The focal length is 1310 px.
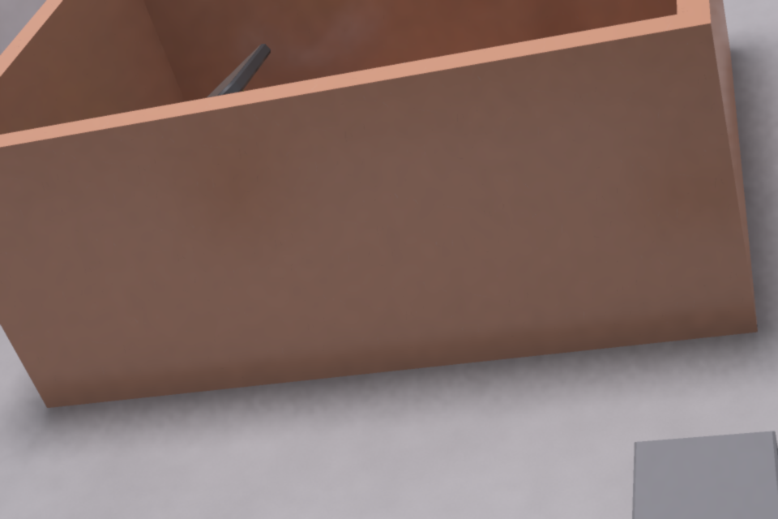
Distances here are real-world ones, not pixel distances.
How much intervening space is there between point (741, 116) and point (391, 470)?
33.6 cm

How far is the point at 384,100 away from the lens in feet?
1.97

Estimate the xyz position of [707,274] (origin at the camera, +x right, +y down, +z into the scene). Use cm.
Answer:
(15.3, 0.7, 62.8)

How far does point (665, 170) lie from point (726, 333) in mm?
100

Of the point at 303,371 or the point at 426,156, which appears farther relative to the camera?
the point at 303,371

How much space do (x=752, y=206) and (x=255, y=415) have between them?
29.8 centimetres

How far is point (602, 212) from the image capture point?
616 mm

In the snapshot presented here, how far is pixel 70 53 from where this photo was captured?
0.81 m

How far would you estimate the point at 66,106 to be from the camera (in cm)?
79.6

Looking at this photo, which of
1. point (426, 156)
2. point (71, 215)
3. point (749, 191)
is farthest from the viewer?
point (749, 191)

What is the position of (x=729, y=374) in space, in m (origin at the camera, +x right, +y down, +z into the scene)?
(0.163, 0.055, 0.625)

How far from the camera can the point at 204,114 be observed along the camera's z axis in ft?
2.03

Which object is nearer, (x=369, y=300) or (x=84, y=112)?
(x=369, y=300)

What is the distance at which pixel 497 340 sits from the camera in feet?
2.21

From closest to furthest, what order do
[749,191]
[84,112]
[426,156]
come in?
1. [426,156]
2. [749,191]
3. [84,112]

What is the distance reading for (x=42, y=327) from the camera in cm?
72.0

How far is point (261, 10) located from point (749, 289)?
0.42 m

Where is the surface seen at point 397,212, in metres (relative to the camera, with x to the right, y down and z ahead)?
(0.004, -0.023, 0.636)

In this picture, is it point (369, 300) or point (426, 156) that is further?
point (369, 300)

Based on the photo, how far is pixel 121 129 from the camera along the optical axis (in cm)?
63.3

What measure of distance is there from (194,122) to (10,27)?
10.529 ft

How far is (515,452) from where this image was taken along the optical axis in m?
0.62

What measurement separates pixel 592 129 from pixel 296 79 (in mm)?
383
